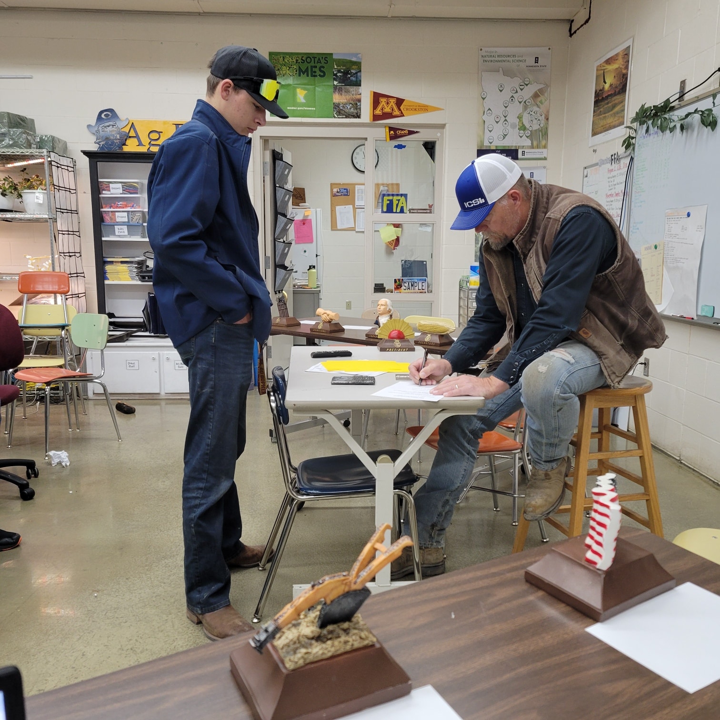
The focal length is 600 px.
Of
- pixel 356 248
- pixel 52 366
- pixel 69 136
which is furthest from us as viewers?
pixel 356 248

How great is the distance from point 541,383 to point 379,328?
1586mm

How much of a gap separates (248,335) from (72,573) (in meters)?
1.28

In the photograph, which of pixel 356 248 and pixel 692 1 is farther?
pixel 356 248

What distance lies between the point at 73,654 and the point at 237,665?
1.45 m

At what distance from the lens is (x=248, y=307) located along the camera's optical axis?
1883 millimetres

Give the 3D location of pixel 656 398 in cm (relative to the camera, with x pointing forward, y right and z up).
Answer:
(393, 195, -25)

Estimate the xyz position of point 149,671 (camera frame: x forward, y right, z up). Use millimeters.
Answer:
(771, -272, -401)

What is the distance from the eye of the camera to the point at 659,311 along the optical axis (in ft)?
12.4

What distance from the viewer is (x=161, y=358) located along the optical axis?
5184 millimetres

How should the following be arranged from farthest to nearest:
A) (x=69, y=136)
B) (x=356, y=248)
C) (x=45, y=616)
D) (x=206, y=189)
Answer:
(x=356, y=248) → (x=69, y=136) → (x=45, y=616) → (x=206, y=189)

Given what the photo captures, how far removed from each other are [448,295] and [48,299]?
143 inches

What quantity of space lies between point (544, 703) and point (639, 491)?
2719 millimetres

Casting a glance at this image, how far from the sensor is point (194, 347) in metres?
1.86

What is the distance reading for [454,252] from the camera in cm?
572

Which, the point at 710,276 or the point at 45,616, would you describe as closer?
the point at 45,616

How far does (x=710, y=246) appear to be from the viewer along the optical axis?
10.6 ft

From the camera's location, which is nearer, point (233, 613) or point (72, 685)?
point (72, 685)

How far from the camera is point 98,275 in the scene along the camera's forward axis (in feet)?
17.1

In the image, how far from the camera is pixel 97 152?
16.5 feet

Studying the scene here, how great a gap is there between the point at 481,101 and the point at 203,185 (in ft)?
14.7

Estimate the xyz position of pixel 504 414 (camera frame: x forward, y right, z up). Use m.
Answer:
(2.24, 0.54, -0.20)

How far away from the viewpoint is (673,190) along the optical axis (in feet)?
11.7
